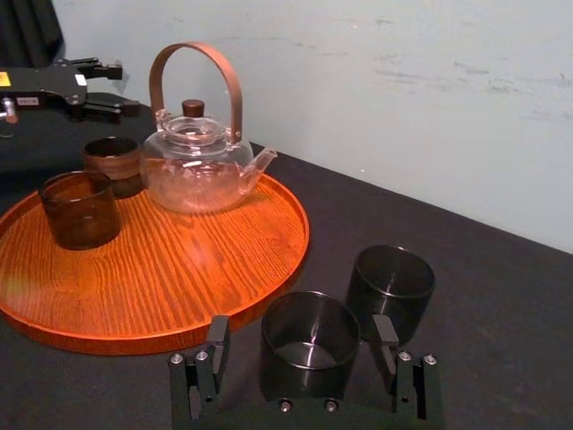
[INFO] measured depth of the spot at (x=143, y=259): 35.3 cm.
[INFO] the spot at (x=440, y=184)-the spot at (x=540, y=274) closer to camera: The spot at (x=540, y=274).
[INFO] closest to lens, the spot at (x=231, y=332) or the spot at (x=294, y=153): The spot at (x=231, y=332).
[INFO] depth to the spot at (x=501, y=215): 46.0 cm.
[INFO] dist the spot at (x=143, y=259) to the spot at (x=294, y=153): 34.5 cm.
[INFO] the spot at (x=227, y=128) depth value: 41.2 cm.
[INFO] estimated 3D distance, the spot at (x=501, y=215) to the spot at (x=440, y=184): 8.7 cm.
